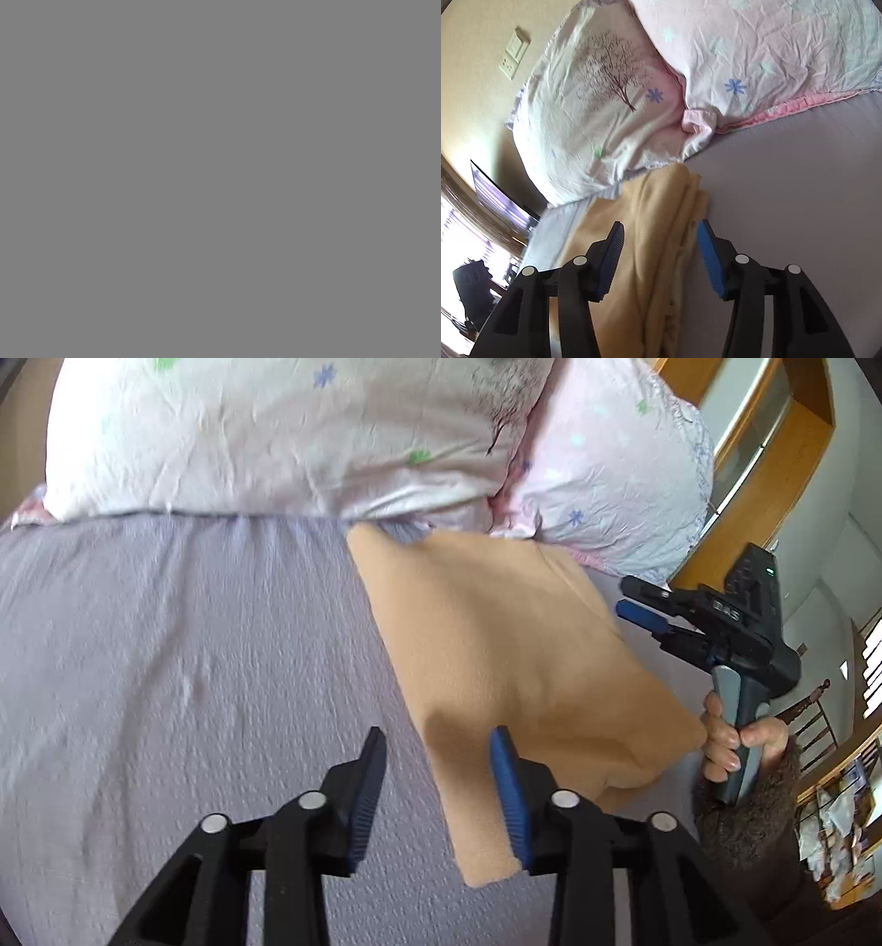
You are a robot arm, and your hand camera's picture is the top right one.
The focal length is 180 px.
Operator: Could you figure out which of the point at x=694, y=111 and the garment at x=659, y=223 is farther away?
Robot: point at x=694, y=111
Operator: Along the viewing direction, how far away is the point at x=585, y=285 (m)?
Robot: 0.064
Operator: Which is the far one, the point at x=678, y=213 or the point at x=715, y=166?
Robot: point at x=715, y=166
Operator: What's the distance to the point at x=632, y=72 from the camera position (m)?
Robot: 0.232
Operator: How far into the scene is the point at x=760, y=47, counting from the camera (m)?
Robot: 0.131
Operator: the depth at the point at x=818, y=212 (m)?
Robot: 0.107
